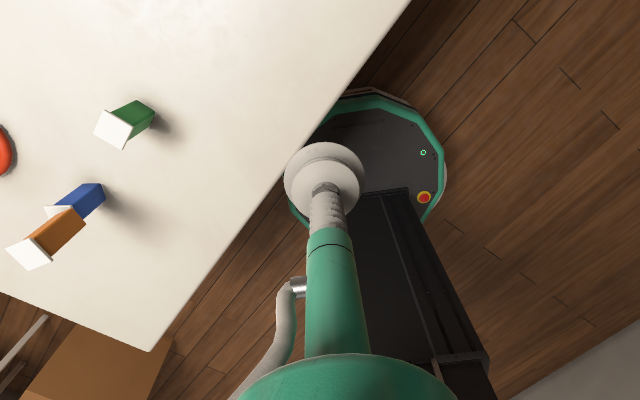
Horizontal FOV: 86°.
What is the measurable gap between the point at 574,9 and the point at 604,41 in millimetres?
169

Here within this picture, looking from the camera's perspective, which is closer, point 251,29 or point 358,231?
point 251,29

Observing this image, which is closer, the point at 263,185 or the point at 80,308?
the point at 263,185

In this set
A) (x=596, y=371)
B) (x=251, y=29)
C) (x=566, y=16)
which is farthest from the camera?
(x=596, y=371)

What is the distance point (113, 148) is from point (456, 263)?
151.1cm

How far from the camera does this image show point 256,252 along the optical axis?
5.297 feet

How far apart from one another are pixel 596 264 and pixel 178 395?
241.8 centimetres

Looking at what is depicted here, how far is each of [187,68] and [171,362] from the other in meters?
1.933

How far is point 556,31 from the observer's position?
1.183 m

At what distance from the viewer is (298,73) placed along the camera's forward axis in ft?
1.829

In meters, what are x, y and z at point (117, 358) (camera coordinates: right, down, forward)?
(-0.946, 0.740, 1.615)

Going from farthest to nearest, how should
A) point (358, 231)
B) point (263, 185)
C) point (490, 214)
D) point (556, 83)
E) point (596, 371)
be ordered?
point (596, 371) → point (490, 214) → point (556, 83) → point (358, 231) → point (263, 185)

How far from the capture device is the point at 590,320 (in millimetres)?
1846

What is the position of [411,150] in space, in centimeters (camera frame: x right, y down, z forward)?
(29.6, -16.0, 111.9)

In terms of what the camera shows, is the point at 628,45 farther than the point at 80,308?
Yes

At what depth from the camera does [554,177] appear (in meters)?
1.445

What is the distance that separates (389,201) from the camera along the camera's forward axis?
1134mm

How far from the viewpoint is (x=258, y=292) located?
173.2 cm

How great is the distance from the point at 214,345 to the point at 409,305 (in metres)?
1.523

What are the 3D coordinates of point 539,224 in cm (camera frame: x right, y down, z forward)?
(98.7, 11.0, 155.5)

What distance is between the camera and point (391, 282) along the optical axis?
2.643ft

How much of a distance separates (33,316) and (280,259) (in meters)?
1.351

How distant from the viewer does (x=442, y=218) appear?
1535mm
